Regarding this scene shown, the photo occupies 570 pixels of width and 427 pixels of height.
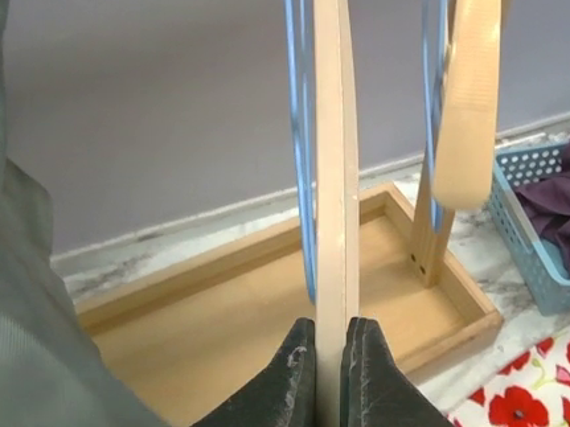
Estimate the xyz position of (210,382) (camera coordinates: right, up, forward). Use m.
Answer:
(-0.077, -0.180, 0.611)

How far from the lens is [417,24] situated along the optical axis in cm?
67.5

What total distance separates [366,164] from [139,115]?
1.063 feet

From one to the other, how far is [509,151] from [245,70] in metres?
0.339

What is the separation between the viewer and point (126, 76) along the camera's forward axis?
60.4 centimetres

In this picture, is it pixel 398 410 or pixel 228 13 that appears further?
pixel 228 13

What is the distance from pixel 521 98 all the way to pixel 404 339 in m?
0.440

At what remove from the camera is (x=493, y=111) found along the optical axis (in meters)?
0.240

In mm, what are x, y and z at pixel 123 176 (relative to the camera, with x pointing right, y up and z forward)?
(-182, 41, 697)

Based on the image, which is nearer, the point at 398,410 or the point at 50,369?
the point at 398,410

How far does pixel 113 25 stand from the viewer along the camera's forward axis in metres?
0.563

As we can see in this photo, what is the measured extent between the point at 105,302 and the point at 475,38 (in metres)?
0.514

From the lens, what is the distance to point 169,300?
26.68 inches

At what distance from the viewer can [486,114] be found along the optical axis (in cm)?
24.0

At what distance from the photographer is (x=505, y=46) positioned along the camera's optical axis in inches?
29.46

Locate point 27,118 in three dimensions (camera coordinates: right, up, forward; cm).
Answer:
(-24.7, 9.1, 60.4)

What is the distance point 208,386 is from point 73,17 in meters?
0.374

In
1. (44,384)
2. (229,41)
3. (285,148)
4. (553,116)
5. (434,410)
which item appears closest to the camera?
(434,410)

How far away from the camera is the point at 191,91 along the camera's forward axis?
64.1 centimetres

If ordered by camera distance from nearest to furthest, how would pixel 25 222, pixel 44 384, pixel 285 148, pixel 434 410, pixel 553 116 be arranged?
pixel 434 410 → pixel 44 384 → pixel 25 222 → pixel 285 148 → pixel 553 116

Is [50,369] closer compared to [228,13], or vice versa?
[50,369]

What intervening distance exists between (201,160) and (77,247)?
19.4cm

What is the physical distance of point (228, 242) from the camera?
2.470 feet
